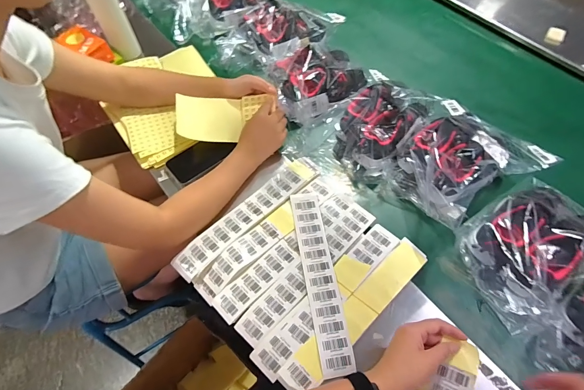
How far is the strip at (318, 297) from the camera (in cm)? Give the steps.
Opposite edges: (303, 194), (341, 377)
Physical size ≈ 31.5 cm
Size in pixels = sqrt((341 - 303)^2 + (377 - 194)^2) = 187 px
Focal length ≈ 310 px
Distance from the camera = focal length * physical size / size in pixels = 310 * 31.5 / 187 = 52.2 cm
